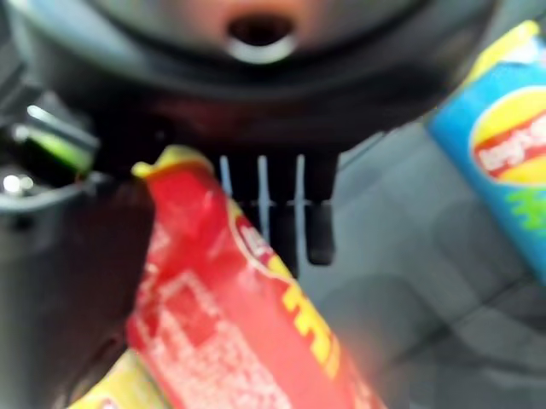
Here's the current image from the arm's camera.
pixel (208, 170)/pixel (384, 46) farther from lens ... pixel (208, 170)
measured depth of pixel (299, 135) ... 0.071 metres
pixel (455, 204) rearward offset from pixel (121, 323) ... 0.184 metres
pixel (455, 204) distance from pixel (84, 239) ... 0.314 metres
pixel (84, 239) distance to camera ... 0.064 metres
